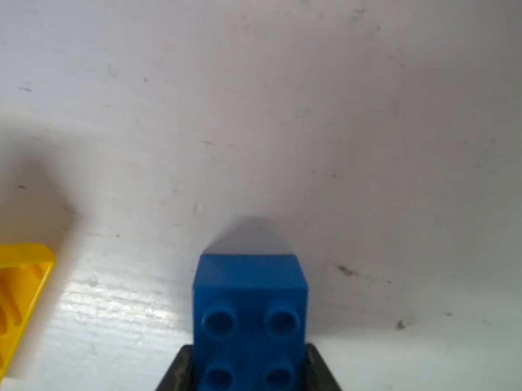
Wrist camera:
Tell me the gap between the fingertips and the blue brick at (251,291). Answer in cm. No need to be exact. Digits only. 3
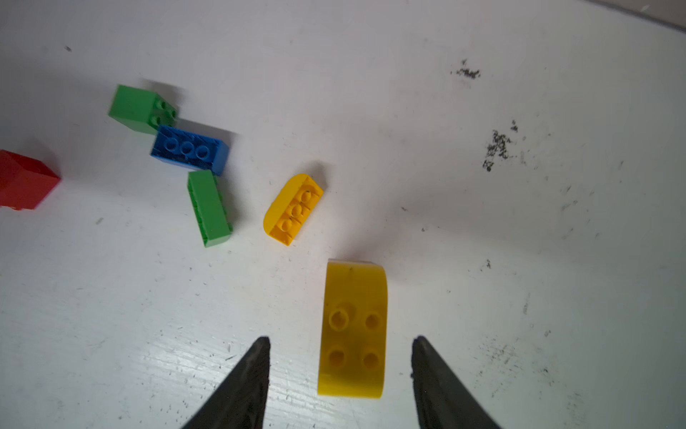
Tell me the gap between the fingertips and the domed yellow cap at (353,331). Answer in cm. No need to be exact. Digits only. 2
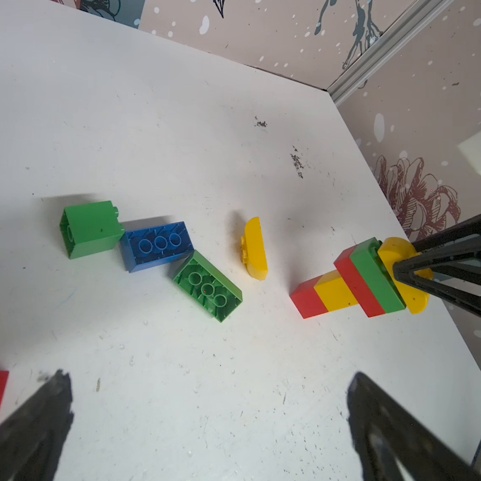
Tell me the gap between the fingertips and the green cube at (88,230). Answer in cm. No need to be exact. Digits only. 17
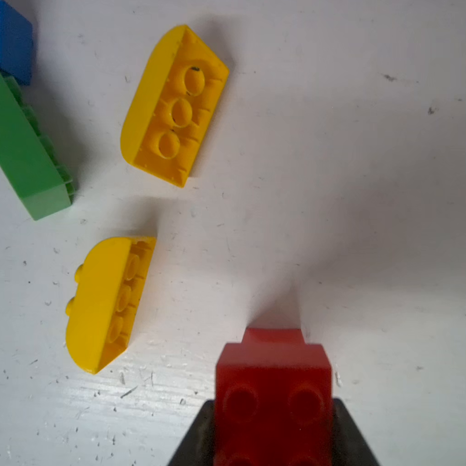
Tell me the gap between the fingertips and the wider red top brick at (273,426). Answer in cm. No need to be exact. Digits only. 2
